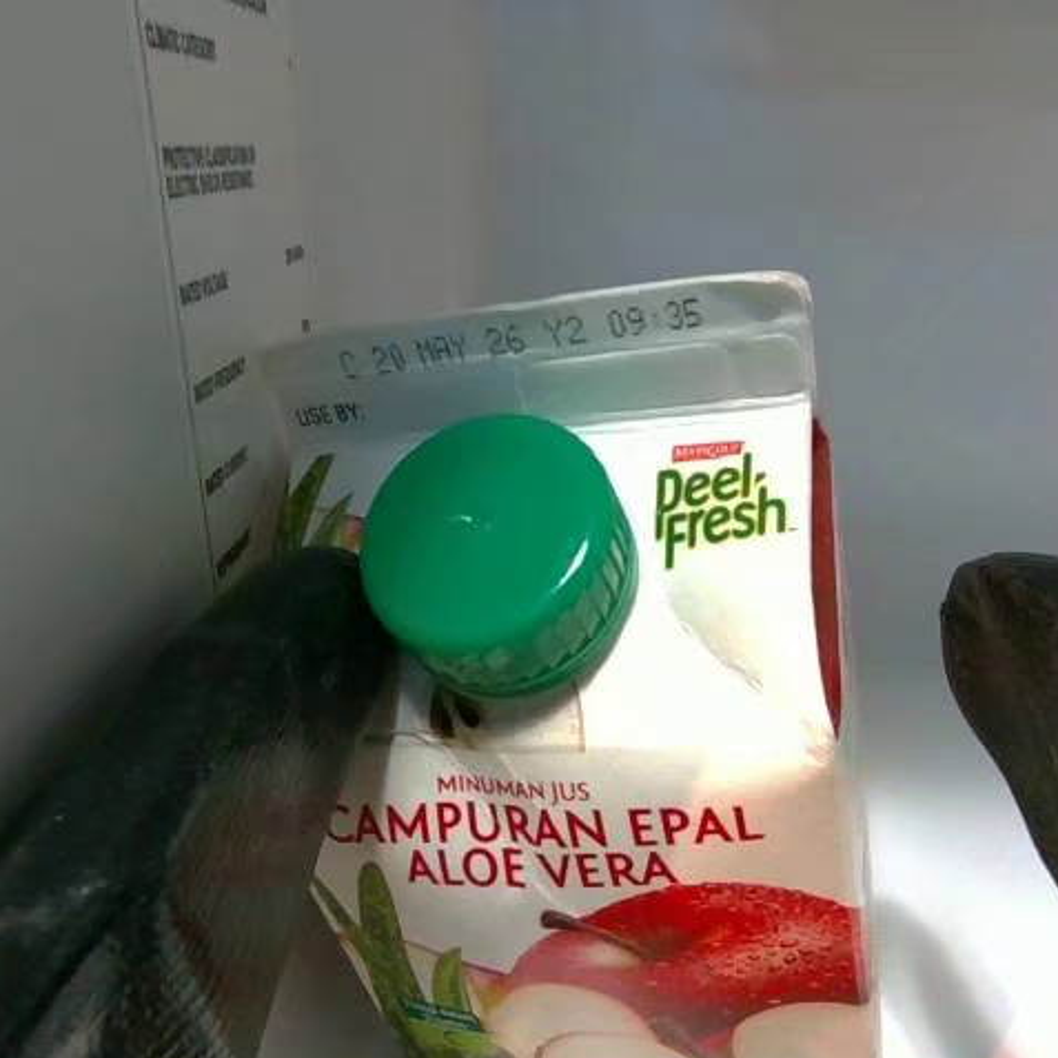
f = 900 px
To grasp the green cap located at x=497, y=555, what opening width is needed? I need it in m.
0.025 meters
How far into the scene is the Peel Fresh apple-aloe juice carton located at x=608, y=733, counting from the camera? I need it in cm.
8.7 centimeters
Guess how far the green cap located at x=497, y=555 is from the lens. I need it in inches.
3.2 inches
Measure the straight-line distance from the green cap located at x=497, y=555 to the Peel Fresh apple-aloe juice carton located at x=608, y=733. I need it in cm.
2.1 centimeters
